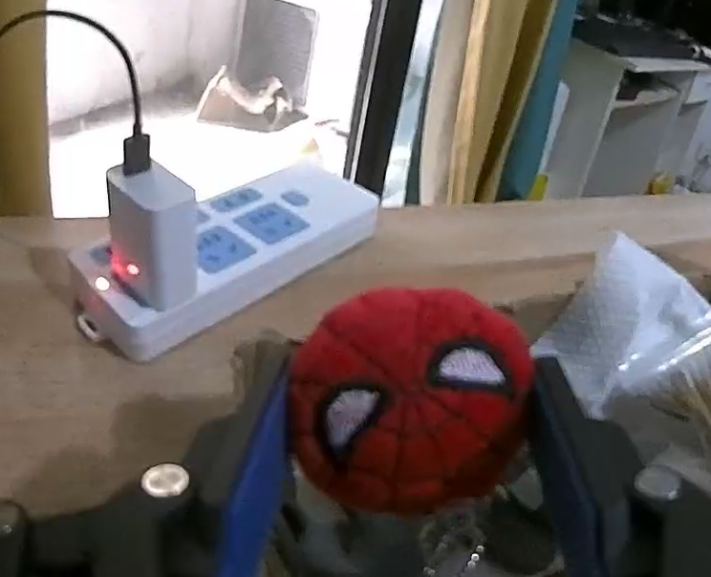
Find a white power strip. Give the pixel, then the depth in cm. <230, 247>, 31 cm
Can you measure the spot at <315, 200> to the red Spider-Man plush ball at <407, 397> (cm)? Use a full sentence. A string stretched from the spot at <315, 200> to the red Spider-Man plush ball at <407, 397> would measure 28 cm.
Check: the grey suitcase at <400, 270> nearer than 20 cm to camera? No grey suitcase in view, so I can't say.
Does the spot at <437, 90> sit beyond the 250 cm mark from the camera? no
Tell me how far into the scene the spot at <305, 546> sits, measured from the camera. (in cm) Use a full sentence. The distance from the camera to the spot at <305, 546> comes out to 15 cm.
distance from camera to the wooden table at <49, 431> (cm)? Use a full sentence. The estimated depth of the wooden table at <49, 431> from the camera is 23 cm.
